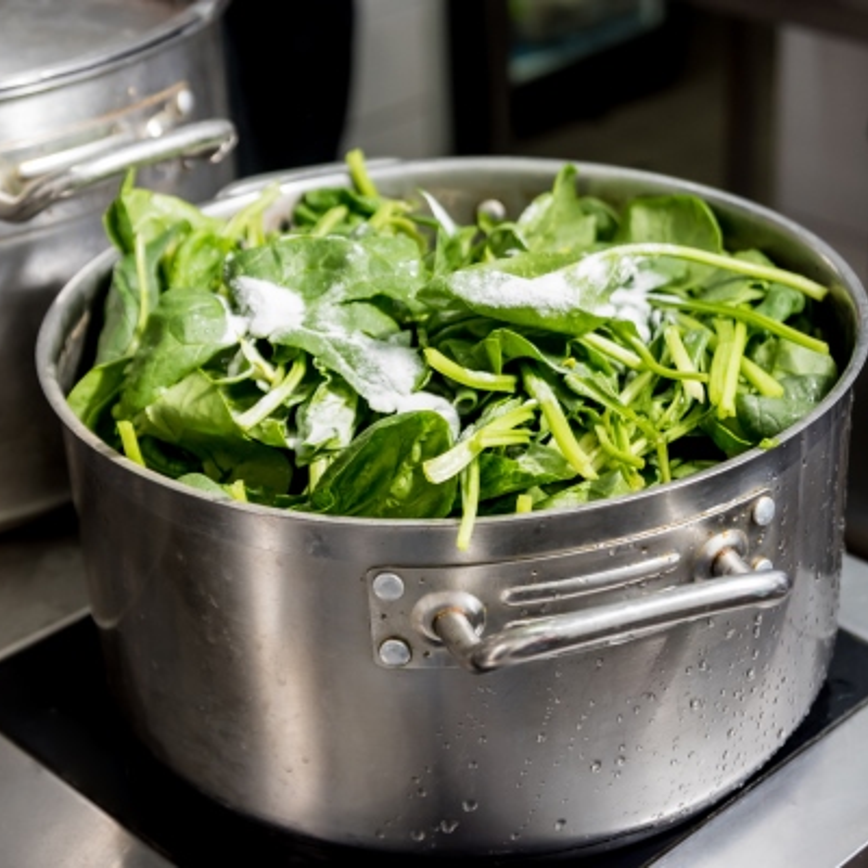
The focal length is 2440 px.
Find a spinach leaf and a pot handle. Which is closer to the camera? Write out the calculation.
Spinach leaf: pixel (539, 294), depth: about 90.1 cm
Pot handle: pixel (610, 617), depth: about 79.8 cm
Depths: 79.8 < 90.1
Answer: pot handle
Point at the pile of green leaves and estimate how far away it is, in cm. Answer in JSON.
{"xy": [441, 348], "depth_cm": 92.4}
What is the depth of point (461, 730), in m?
0.846
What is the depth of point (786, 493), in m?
0.855
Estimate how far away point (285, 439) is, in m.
0.890
